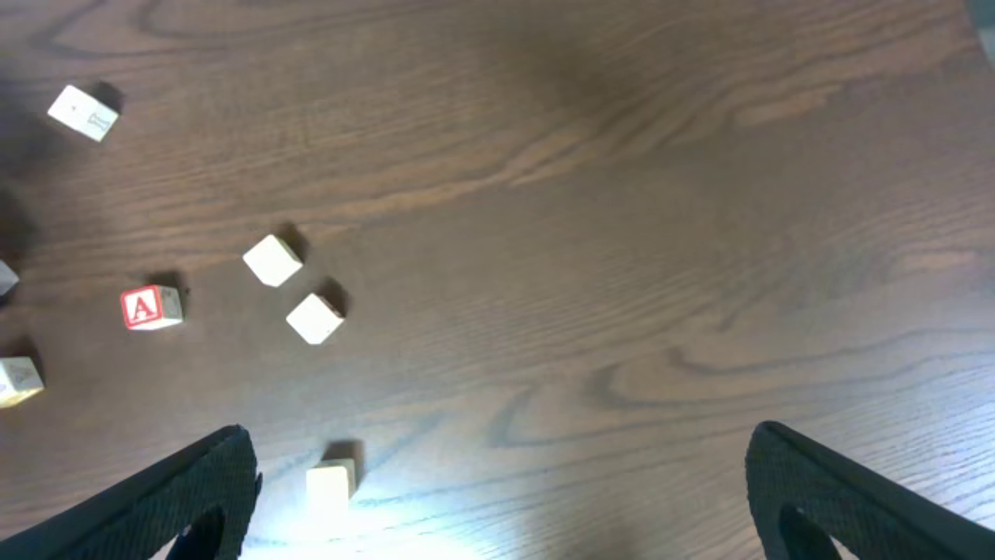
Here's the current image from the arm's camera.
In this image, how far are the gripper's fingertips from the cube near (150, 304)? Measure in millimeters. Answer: Approximately 422 millimeters.
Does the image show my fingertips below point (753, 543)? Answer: No.
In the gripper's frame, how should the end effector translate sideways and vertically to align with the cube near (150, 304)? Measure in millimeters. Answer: Left 283 millimeters and down 119 millimeters.
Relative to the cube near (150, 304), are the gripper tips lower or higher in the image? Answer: Lower.
